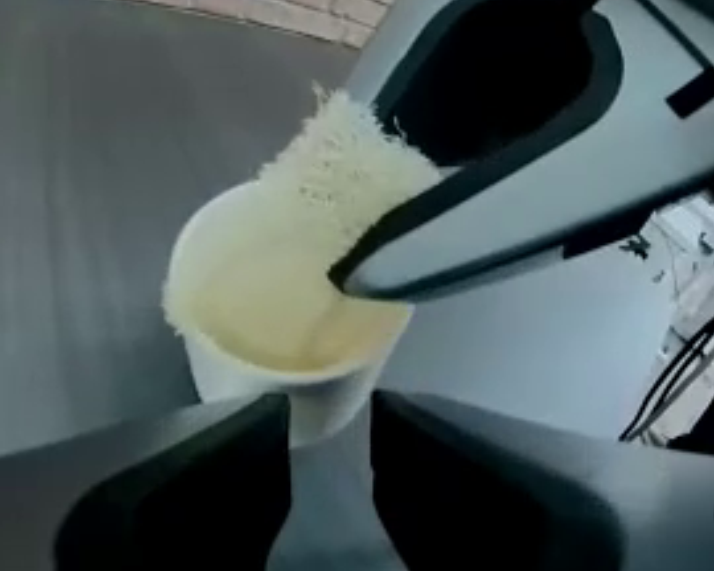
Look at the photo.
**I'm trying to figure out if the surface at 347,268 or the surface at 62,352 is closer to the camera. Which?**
The surface at 347,268.

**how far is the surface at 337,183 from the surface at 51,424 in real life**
Approx. 164 millimetres.

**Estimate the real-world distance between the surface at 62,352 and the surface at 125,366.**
Approx. 32 millimetres.

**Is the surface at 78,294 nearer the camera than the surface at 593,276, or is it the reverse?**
The surface at 78,294.

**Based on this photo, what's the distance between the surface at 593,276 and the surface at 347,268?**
Approx. 504 millimetres.

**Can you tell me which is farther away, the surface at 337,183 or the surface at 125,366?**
The surface at 125,366.

